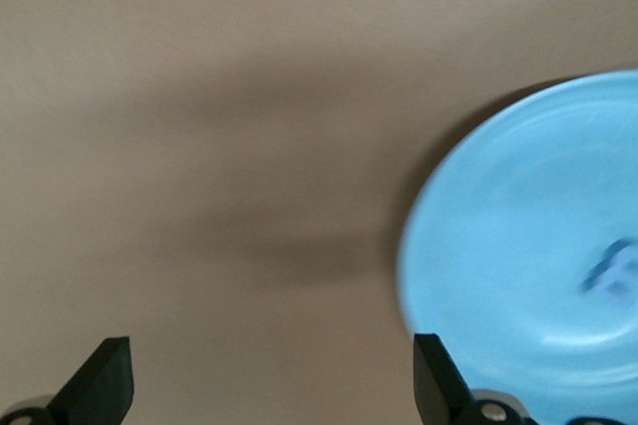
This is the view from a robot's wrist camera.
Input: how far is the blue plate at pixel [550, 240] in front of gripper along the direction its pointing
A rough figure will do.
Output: ~8 cm
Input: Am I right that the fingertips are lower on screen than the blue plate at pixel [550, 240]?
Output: yes
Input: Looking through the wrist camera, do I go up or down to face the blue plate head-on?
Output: up
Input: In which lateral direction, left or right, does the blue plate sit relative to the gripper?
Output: right
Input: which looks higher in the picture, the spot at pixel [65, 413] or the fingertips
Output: the fingertips
